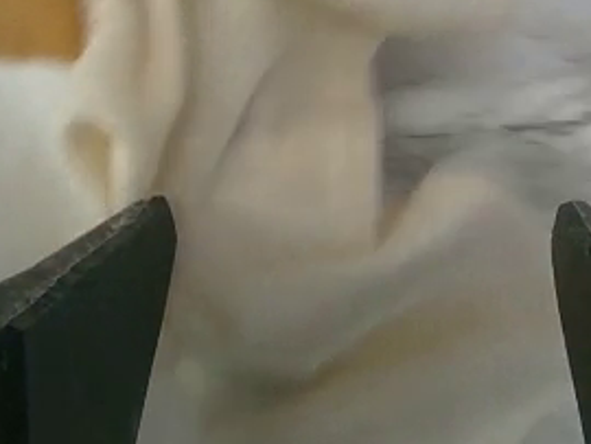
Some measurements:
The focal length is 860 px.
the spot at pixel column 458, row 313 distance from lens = 10.3in
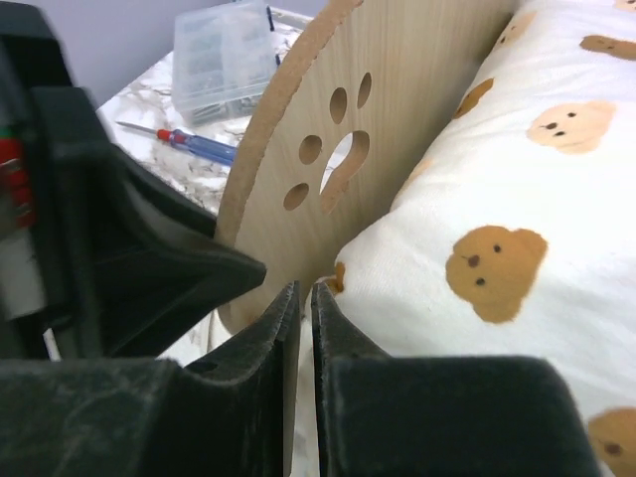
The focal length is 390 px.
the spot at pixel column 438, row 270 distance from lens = 6.4in
